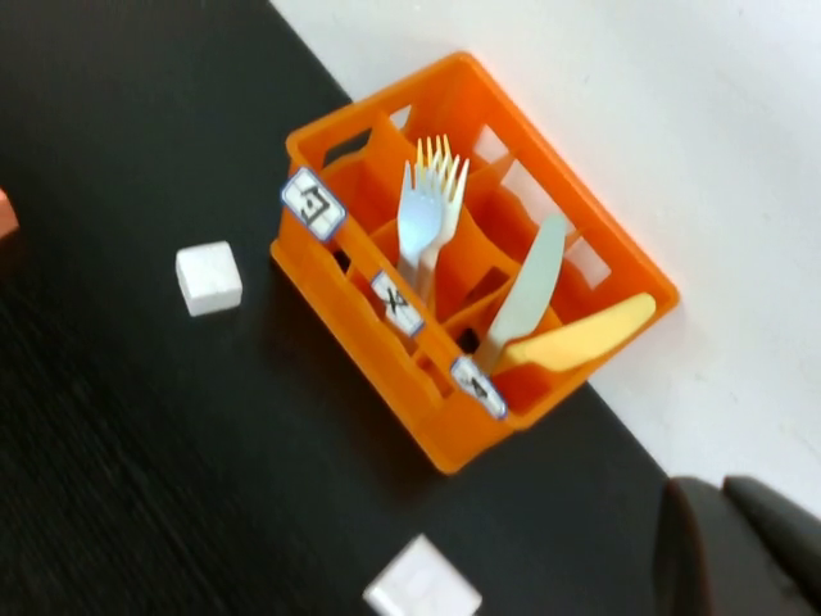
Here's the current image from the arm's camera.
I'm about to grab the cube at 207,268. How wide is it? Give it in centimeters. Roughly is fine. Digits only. 4
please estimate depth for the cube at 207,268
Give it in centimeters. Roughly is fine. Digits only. 49
